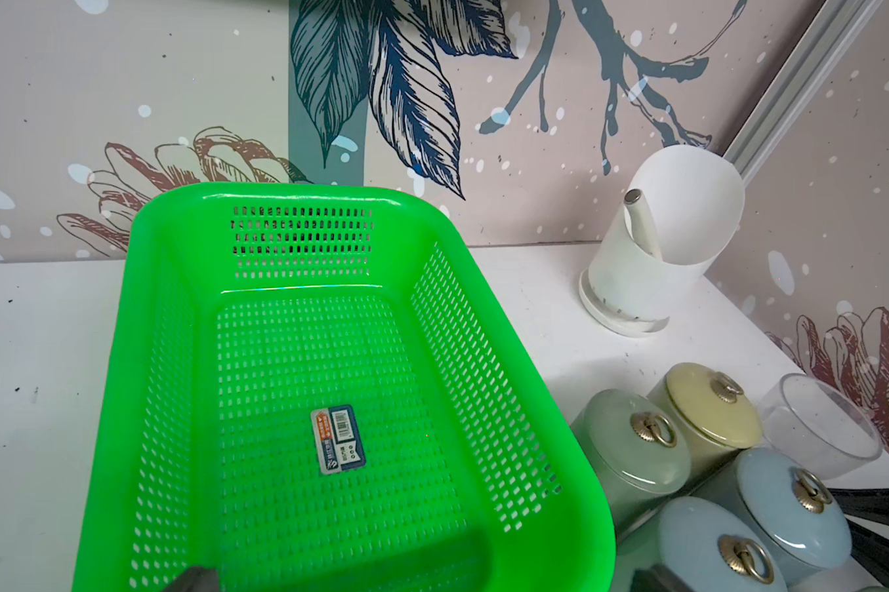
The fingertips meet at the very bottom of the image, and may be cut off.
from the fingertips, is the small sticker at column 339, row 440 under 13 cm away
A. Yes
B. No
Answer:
B
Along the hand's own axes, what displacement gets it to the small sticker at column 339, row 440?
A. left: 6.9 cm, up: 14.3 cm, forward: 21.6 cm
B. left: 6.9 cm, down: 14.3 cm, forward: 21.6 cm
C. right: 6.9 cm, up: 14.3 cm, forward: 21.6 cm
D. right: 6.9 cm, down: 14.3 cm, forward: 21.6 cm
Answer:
B
